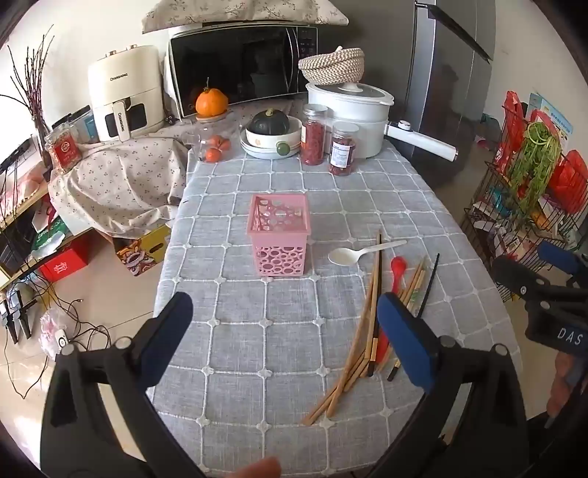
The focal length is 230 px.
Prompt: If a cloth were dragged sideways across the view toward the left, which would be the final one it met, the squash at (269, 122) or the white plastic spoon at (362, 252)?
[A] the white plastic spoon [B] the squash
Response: [B] the squash

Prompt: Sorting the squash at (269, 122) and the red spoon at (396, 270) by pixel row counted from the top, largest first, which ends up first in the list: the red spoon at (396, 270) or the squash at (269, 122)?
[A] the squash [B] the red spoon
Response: [B] the red spoon

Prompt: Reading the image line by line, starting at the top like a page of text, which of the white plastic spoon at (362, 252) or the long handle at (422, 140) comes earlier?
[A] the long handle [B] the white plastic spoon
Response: [A] the long handle

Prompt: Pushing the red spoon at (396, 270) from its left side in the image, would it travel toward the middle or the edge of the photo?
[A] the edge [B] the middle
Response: [A] the edge

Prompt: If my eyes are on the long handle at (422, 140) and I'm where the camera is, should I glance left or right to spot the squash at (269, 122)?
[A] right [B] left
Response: [B] left

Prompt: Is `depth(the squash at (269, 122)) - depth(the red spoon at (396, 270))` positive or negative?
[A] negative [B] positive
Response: [B] positive

